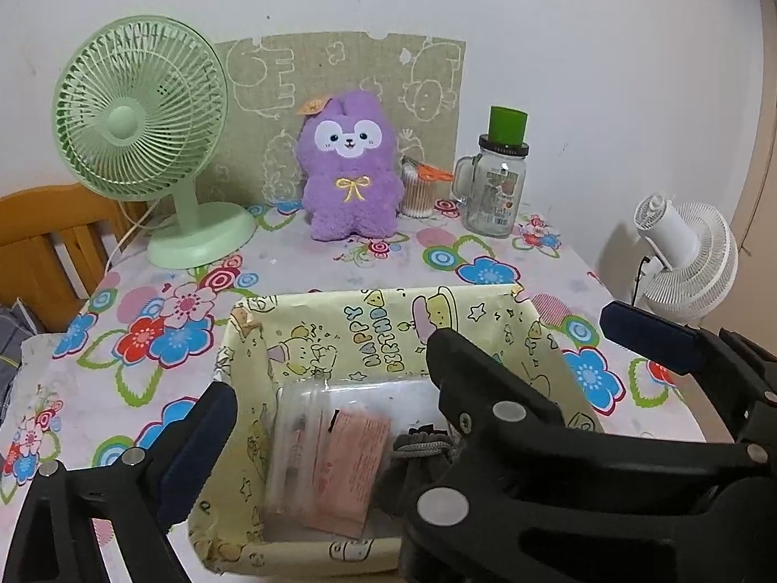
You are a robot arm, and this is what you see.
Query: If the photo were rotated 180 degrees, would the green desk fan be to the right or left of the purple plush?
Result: right
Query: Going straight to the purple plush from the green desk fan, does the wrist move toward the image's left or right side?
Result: right
